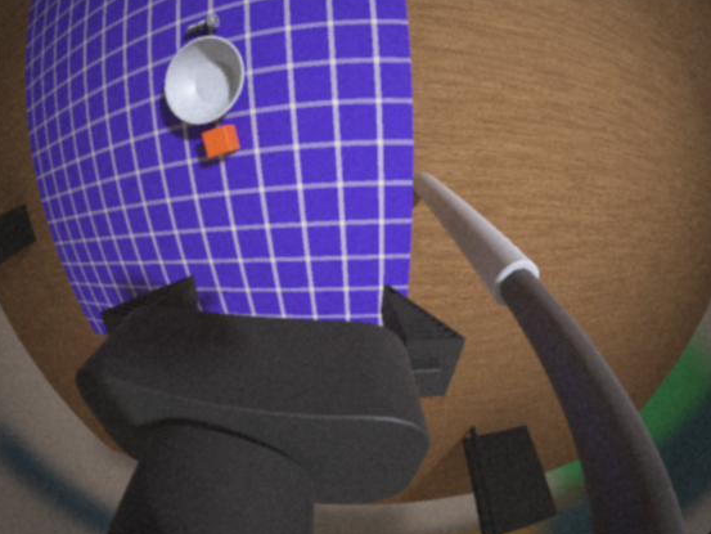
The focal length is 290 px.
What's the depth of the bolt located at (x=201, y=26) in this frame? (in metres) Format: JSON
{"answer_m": 0.238}
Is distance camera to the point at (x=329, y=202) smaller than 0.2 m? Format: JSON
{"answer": false}
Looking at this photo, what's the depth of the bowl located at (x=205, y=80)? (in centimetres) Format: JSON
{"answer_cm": 28.6}
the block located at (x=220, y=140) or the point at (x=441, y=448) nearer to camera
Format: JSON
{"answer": "block located at (x=220, y=140)"}
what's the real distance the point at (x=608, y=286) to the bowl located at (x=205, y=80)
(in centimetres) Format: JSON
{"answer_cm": 210.5}
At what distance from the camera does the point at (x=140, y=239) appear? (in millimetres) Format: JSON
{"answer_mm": 403}
